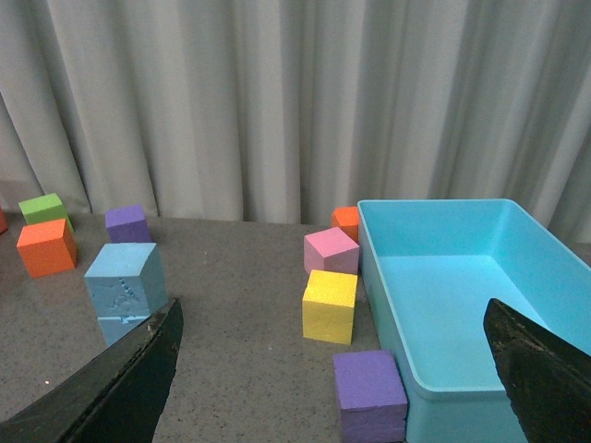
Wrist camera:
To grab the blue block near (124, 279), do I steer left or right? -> left
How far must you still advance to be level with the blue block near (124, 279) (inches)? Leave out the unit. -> 8.7
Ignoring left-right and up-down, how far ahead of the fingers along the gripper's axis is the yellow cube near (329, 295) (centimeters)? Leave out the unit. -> 25.1
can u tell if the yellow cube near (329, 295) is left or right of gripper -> right
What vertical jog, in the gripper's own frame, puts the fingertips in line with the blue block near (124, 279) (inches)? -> down: 6.5
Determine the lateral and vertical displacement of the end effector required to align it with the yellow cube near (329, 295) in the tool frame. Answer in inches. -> right: 1.2 and down: 8.4
